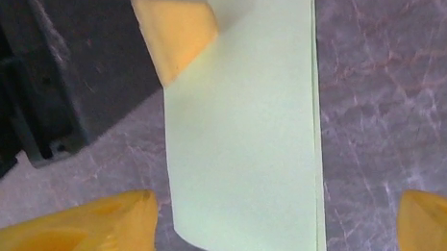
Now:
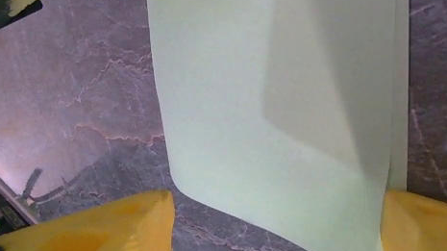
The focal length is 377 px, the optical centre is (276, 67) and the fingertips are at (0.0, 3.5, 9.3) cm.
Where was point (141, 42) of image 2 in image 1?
[157, 136]
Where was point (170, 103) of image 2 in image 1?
[178, 178]
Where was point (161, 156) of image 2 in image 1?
[167, 217]
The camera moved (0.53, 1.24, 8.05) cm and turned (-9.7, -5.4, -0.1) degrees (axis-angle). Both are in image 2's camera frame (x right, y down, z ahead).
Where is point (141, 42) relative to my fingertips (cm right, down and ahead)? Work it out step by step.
Same point in image 1: (157, 136)
Lens distortion: small
Without the rotation = (157, 136) rotated by (9.7, 5.4, 0.1) degrees = (197, 70)
Parallax in x = 197 - 141 = 56 px
Pixels from centre = 197 - 276 = -79 px
Depth = (focal length · move right - pixels from centre · move ahead) / parallax = (377 · 0.53 - (-79) · 8.05) / 56 = (199.81 - (-635.95)) / 56 = 835.76 / 56 = 14.9 cm
Right of the camera = (x - centre x) · depth / focal length = (141 - 276) · 14.9 / 377 = -5.3 cm
Down from the camera = (y - centre y) · depth / focal length = (42 - 67) · 14.9 / 377 = -1.0 cm
From the fingertips = (right, down, depth) - fingertips = (-5.3, -1.0, 14.9) - (0.0, 3.5, 9.3) = (-5.3, -4.5, 5.6) cm
Between the fingers? no
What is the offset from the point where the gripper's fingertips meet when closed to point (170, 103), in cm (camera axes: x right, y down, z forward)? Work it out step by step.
Same point in image 1: (178, 178)
Lens distortion: small
Without the rotation = (178, 178) rotated by (9.7, 5.4, 0.1) degrees = (218, 110)
Parallax in x = 218 - 170 = 48 px
Pixels from centre = 218 - 276 = -58 px
Depth = (focal length · move right - pixels from centre · move ahead) / parallax = (377 · 0.53 - (-58) · 8.05) / 48 = (199.81 - (-466.9)) / 48 = 666.71 / 48 = 13.9 cm
Right of the camera = (x - centre x) · depth / focal length = (170 - 276) · 13.9 / 377 = -3.9 cm
Down from the camera = (y - centre y) · depth / focal length = (103 - 67) · 13.9 / 377 = 1.3 cm
From the fingertips = (right, down, depth) - fingertips = (-3.9, 1.3, 13.9) - (0.0, 3.5, 9.3) = (-3.9, -2.2, 4.6) cm
Between the fingers? no
